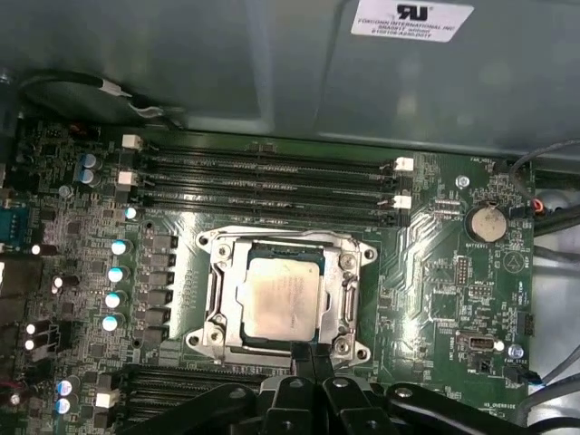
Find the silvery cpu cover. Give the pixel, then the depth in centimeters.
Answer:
(219, 290), 19.7 centimeters

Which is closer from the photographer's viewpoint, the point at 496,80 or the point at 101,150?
the point at 496,80

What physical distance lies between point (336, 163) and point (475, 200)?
0.084 m

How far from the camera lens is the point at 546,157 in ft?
0.673

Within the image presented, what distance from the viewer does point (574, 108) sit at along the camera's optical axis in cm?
14.6

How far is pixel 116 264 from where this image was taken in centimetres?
20.2

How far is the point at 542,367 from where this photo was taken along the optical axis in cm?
21.5

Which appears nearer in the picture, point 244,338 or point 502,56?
point 502,56

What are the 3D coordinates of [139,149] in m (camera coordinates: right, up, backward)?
(-0.081, 0.039, -0.194)

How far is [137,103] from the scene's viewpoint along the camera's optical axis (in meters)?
0.183

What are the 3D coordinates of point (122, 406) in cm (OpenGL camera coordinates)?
(-8.6, -9.7, -18.6)

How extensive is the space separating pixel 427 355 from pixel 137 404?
0.162 m

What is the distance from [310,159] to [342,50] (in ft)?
0.300

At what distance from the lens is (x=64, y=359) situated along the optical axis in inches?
7.79

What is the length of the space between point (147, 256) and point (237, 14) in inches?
5.57

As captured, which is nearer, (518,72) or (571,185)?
(518,72)

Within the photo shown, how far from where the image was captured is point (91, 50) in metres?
0.136

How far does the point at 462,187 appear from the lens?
0.208 metres

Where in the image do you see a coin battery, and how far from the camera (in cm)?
(488, 221), 20.2 cm
